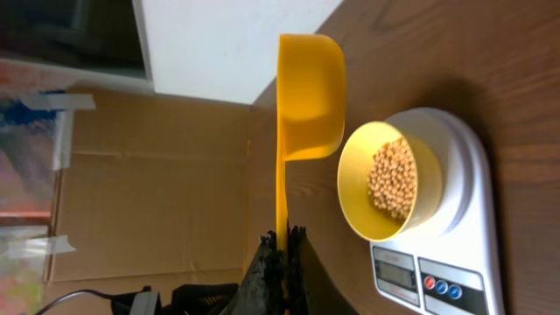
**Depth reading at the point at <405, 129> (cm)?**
Roughly 30 centimetres

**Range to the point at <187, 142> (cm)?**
Roughly 100 centimetres

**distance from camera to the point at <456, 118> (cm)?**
Roughly 28 centimetres

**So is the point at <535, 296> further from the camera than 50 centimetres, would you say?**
Nope

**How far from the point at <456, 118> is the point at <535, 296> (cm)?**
Roughly 16 centimetres

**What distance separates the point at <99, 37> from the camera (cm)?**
Roughly 92 centimetres

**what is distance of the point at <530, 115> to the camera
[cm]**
Roughly 23 centimetres

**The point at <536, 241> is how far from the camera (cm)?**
Roughly 22 centimetres

